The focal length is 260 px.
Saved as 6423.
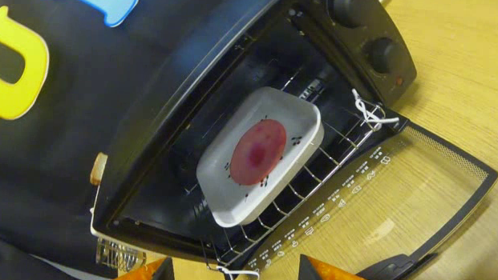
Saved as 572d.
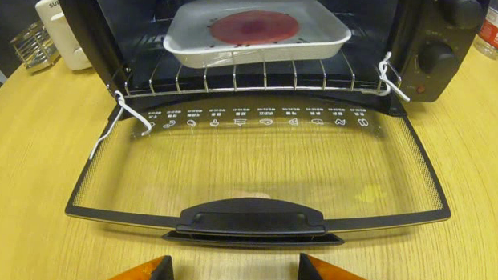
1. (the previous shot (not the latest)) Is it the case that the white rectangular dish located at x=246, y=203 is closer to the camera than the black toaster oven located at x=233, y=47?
No
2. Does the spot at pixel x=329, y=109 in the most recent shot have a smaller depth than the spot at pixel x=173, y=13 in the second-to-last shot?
Yes
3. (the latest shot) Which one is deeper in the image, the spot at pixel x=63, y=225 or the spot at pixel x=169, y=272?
The spot at pixel x=63, y=225
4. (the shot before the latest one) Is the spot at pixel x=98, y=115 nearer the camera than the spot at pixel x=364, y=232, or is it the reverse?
The spot at pixel x=364, y=232
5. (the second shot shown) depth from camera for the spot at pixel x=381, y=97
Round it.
8 inches
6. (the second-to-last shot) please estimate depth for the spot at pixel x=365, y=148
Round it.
9 inches
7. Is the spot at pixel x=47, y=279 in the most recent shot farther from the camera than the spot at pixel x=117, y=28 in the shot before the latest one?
No
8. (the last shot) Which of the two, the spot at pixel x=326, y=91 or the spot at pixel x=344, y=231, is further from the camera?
The spot at pixel x=326, y=91
